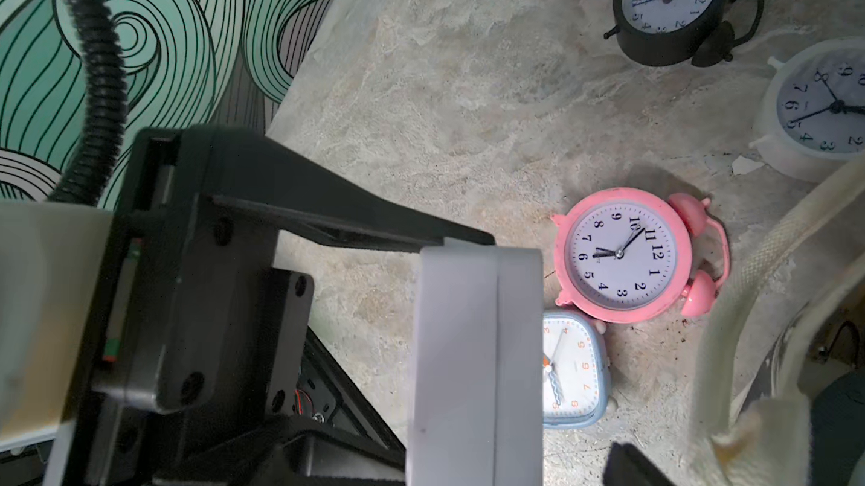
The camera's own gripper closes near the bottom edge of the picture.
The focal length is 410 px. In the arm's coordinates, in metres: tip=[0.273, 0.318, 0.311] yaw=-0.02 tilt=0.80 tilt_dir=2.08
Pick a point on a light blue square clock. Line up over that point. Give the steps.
Light blue square clock: at (574, 367)
Going straight down, the gripper lands at: (441, 468)
Error right in the image ~ -0.019 m (as if seen from straight overhead; perspective puts the point's pixel right of the landing spot)
Error up in the image ~ -0.001 m
Image right, in the arm's axes = (cos(yaw), sin(yaw)) = (cos(-0.02), sin(-0.02)) = (1.000, -0.020)
Image up, in the arm's axes = (-sin(yaw), cos(yaw)) = (0.020, 1.000)
Move = error right * image right + error up * image up = -0.019 * (1.000, -0.020) + (-0.001) * (0.020, 1.000) = (-0.019, -0.001) m
New position = tip + move = (0.273, 0.318) + (-0.019, -0.001) = (0.254, 0.317) m
Length of the move = sqrt((-0.019)**2 + (-0.001)**2) = 0.019 m
Lined up before moving (within 0.02 m)? 0.019 < 0.02, so yes
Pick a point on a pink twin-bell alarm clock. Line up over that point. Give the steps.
Pink twin-bell alarm clock: at (626, 254)
Going straight down, the gripper lands at: (441, 468)
Error right in the image ~ 0.029 m
Error up in the image ~ 0.088 m
Image right, in the arm's axes = (cos(yaw), sin(yaw)) = (cos(-0.02), sin(-0.02)) = (1.000, -0.020)
Image up, in the arm's axes = (-sin(yaw), cos(yaw)) = (0.020, 1.000)
Move = error right * image right + error up * image up = 0.029 * (1.000, -0.020) + 0.088 * (0.020, 1.000) = (0.031, 0.087) m
New position = tip + move = (0.273, 0.318) + (0.031, 0.087) = (0.304, 0.405) m
Length of the move = sqrt(0.031**2 + 0.087**2) = 0.092 m
Lined up before moving (within 0.02 m)? 0.092 >= 0.02, so no
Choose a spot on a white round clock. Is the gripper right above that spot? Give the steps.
White round clock: at (839, 109)
Going straight down, the gripper lands at: (441, 468)
Error right in the image ~ 0.173 m
Error up in the image ~ 0.170 m
Image right, in the arm's axes = (cos(yaw), sin(yaw)) = (cos(-0.02), sin(-0.02)) = (1.000, -0.020)
Image up, in the arm's axes = (-sin(yaw), cos(yaw)) = (0.020, 1.000)
Move = error right * image right + error up * image up = 0.173 * (1.000, -0.020) + 0.170 * (0.020, 1.000) = (0.176, 0.167) m
New position = tip + move = (0.273, 0.318) + (0.176, 0.167) = (0.449, 0.485) m
Length of the move = sqrt(0.176**2 + 0.167**2) = 0.243 m
Lined up (within 0.02 m)? 0.243 >= 0.02, so no
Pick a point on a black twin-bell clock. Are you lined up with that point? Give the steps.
Black twin-bell clock: at (664, 0)
Going straight down, the gripper lands at: (441, 468)
Error right in the image ~ 0.076 m
Error up in the image ~ 0.288 m
Image right, in the arm's axes = (cos(yaw), sin(yaw)) = (cos(-0.02), sin(-0.02)) = (1.000, -0.020)
Image up, in the arm's axes = (-sin(yaw), cos(yaw)) = (0.020, 1.000)
Move = error right * image right + error up * image up = 0.076 * (1.000, -0.020) + 0.288 * (0.020, 1.000) = (0.082, 0.286) m
New position = tip + move = (0.273, 0.318) + (0.082, 0.286) = (0.355, 0.604) m
Length of the move = sqrt(0.082**2 + 0.286**2) = 0.298 m
Lined up (within 0.02 m)? 0.298 >= 0.02, so no
